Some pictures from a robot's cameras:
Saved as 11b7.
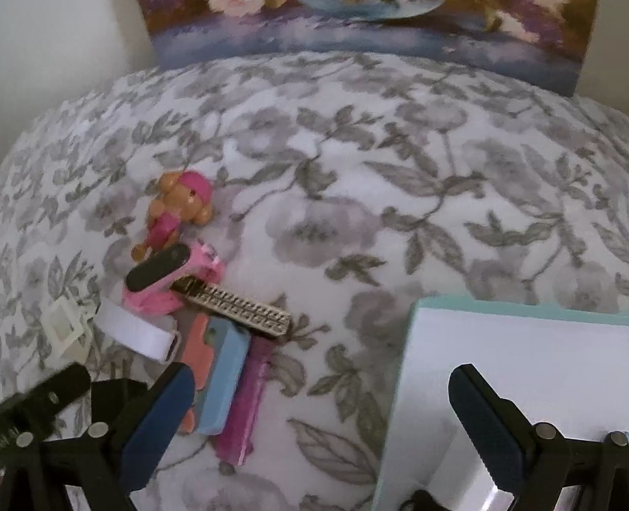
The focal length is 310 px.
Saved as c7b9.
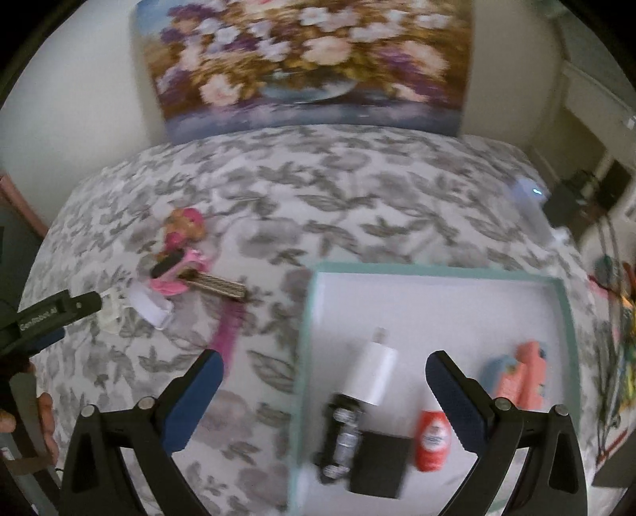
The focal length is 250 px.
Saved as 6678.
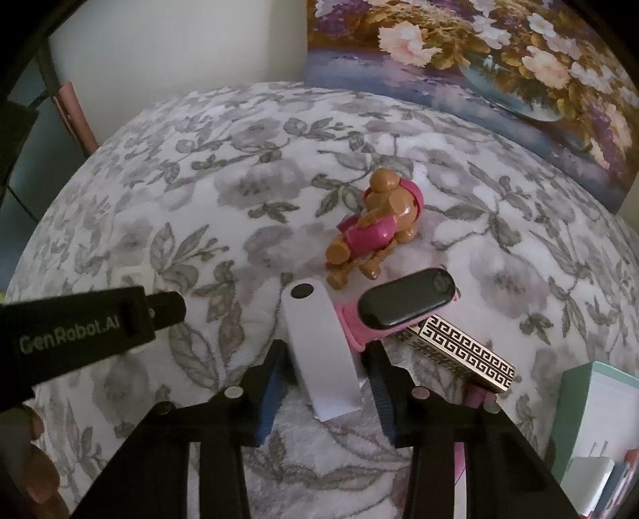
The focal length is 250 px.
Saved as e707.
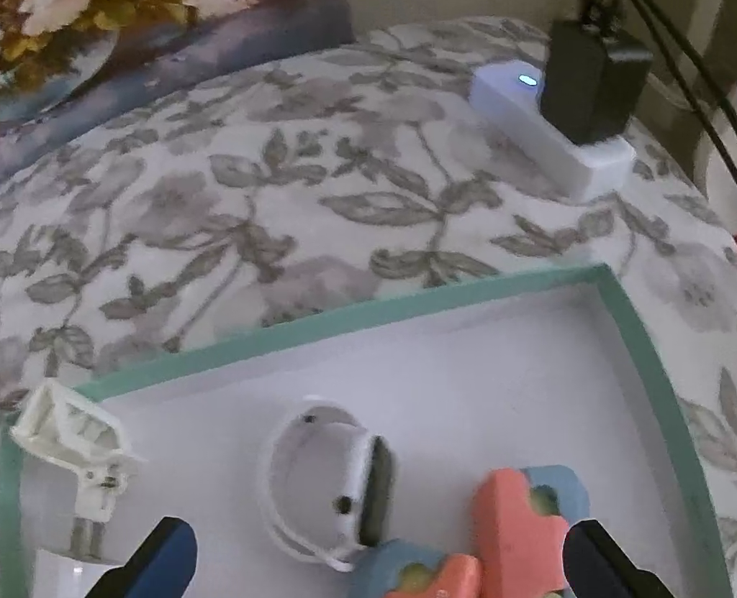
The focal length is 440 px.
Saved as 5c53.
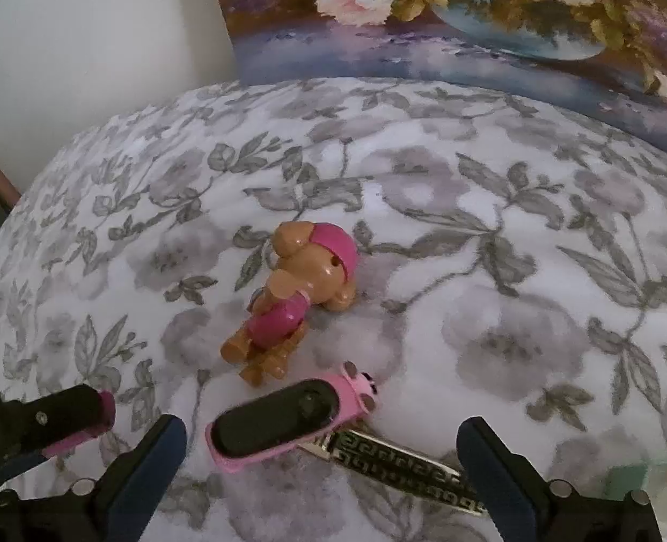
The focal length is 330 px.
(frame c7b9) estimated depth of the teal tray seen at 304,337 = 185 mm
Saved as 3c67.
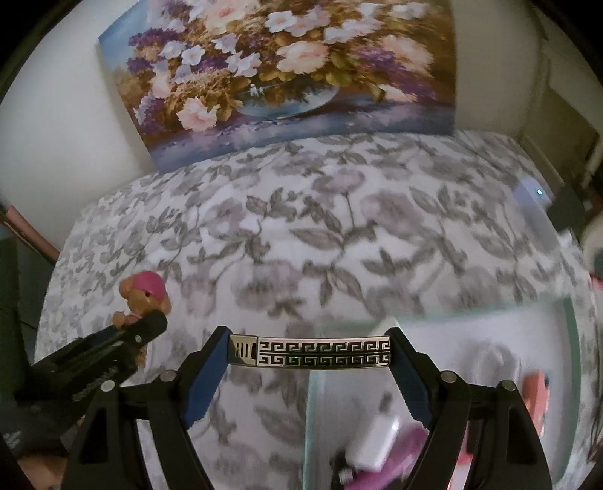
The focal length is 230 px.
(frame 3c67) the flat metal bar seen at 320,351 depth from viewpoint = 104 mm
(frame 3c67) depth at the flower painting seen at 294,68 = 257 mm
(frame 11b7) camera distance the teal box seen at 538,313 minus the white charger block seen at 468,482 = 48 mm
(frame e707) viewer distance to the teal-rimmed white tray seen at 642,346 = 155 mm
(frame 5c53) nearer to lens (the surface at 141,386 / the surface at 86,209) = the surface at 141,386
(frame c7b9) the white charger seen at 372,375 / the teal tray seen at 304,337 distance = 60 mm
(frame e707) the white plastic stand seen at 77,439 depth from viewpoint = 138 mm
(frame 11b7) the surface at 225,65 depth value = 344 mm
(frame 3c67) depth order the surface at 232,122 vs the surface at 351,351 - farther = the surface at 232,122
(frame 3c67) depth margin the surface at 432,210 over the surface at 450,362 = 79 mm
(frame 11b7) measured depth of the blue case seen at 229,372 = 158 mm
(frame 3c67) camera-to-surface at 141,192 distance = 414 mm
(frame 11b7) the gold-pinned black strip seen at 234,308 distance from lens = 175 mm
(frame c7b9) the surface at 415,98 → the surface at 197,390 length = 479 mm
